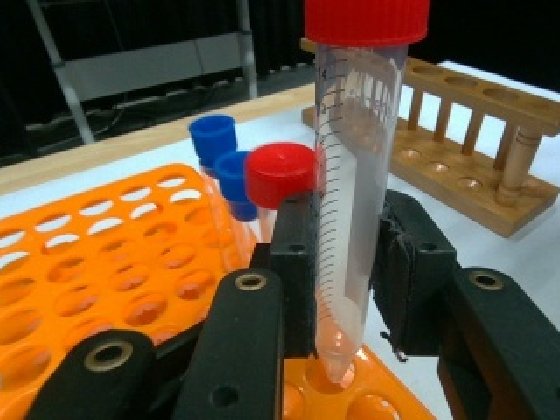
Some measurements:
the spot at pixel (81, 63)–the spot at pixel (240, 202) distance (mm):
1641
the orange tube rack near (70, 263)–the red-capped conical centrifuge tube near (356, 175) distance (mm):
172
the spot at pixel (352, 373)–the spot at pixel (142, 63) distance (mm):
1707
